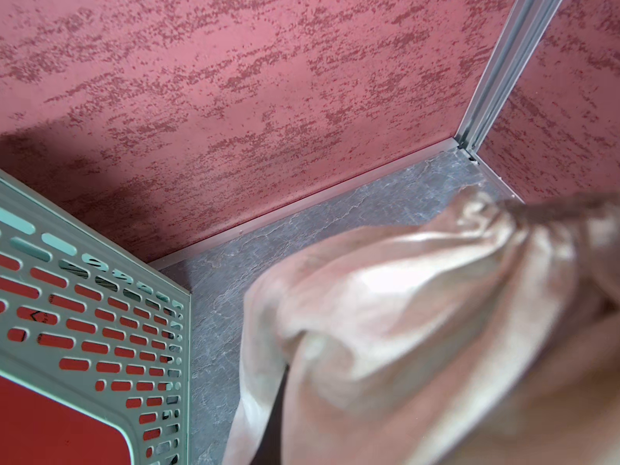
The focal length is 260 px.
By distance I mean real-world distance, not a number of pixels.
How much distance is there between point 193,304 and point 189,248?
9.8 cm

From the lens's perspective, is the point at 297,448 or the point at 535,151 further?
the point at 535,151

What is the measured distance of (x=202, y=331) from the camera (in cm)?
34.3

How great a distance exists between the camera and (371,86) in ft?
1.085

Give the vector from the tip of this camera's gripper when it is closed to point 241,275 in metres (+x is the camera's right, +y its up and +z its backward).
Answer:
(-0.096, -0.008, -0.279)

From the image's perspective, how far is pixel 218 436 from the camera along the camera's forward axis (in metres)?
0.290

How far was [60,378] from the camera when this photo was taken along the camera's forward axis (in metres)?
0.166

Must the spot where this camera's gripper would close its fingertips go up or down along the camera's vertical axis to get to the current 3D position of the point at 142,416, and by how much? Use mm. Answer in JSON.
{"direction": "down", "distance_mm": 105}

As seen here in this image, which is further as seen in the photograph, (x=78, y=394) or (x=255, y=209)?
(x=255, y=209)

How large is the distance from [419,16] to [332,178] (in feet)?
0.730

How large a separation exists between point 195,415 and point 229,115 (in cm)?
32.1

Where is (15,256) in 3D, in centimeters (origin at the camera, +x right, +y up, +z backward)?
(-18.1, -1.4, -15.4)

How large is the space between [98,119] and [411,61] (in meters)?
0.350

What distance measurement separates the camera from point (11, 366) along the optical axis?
0.463 ft

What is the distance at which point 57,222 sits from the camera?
184 mm

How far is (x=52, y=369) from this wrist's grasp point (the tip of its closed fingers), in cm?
17.8

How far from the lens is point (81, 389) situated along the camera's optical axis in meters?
0.180

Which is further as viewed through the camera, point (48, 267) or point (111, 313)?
point (111, 313)

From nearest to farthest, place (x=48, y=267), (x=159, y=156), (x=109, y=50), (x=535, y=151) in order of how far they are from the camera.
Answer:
1. (x=48, y=267)
2. (x=109, y=50)
3. (x=159, y=156)
4. (x=535, y=151)

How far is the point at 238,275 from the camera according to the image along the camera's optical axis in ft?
1.228

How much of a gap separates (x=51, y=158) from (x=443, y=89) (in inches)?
19.08

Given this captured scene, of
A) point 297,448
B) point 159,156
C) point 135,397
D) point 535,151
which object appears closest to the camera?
point 297,448

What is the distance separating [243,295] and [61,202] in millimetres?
232

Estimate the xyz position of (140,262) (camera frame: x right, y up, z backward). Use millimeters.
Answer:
(-177, -29, -267)

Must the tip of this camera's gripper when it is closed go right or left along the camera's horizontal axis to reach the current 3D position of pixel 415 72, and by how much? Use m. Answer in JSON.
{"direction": "right", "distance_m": 0.139}

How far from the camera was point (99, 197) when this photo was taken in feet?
0.968

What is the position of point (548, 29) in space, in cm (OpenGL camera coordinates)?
(29.3, 23.3, -32.6)
